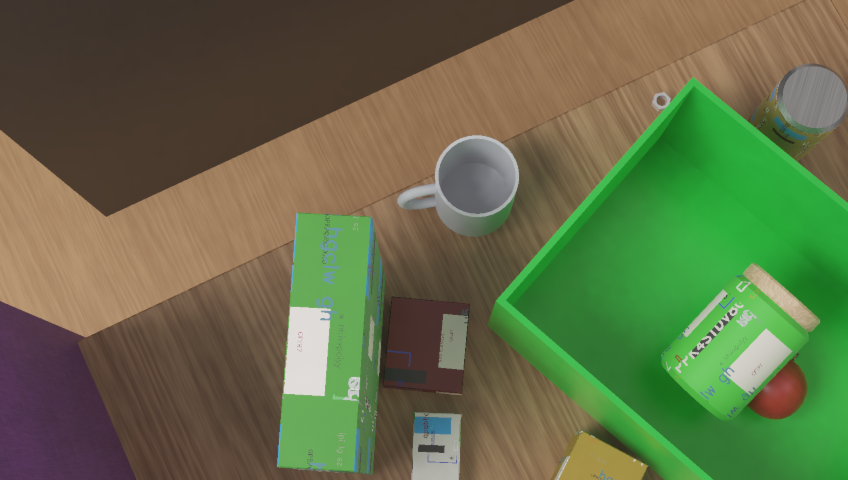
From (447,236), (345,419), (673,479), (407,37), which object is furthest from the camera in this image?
(407,37)

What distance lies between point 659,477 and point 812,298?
9.01 inches

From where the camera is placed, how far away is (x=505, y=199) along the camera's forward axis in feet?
4.103

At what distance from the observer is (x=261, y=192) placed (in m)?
1.927

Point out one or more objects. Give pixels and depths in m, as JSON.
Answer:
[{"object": "jar", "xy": [739, 342], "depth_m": 1.099}, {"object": "box", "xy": [426, 345], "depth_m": 1.202}]

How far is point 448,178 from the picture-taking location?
4.118 feet

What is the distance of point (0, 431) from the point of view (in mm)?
869

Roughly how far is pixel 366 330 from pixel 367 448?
15.5 cm

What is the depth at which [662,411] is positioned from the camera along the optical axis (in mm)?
1212

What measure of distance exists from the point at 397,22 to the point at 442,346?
0.648 meters

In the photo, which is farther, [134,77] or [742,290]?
[134,77]

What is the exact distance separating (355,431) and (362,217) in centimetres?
15.9

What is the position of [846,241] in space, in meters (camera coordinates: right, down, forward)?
(0.375, 0.001, 1.132)

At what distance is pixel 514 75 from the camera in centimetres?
196.0

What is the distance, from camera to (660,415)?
3.975 feet

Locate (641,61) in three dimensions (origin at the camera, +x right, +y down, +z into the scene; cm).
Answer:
(33.5, -27.5, 196.3)

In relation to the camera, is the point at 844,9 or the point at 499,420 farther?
the point at 844,9

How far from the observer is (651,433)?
1043 mm
